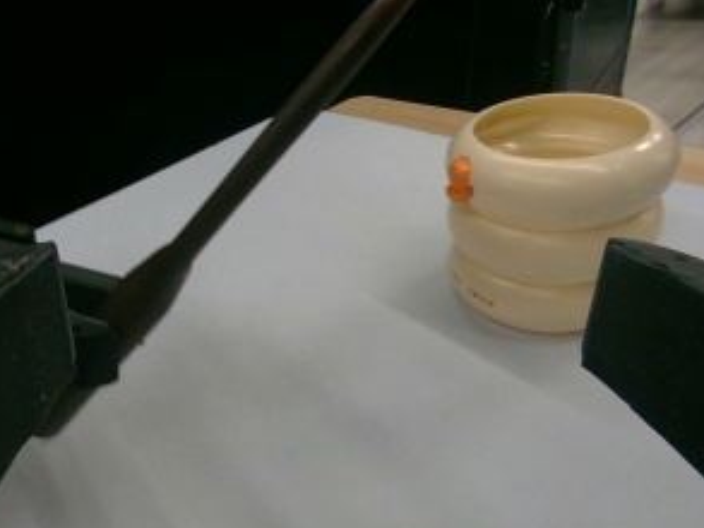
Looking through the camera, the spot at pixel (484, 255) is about 10.9 inches away.
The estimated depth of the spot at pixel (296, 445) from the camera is 9.8 inches.
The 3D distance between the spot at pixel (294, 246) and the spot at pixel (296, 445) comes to 6.8 inches.
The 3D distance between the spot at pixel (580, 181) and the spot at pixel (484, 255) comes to 2.4 inches.
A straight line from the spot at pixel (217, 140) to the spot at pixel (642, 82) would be 76.9 inches long.
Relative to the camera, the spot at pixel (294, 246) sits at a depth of 15.3 inches.
